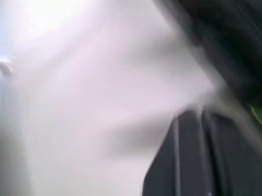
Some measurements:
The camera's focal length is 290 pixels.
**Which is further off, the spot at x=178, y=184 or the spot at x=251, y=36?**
spot at x=251, y=36

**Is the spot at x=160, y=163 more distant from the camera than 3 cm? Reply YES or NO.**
YES.

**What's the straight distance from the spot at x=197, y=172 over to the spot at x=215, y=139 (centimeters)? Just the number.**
1.2

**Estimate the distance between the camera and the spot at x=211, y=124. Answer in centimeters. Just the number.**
7.8

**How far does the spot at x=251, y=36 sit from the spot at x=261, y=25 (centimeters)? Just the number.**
0.5

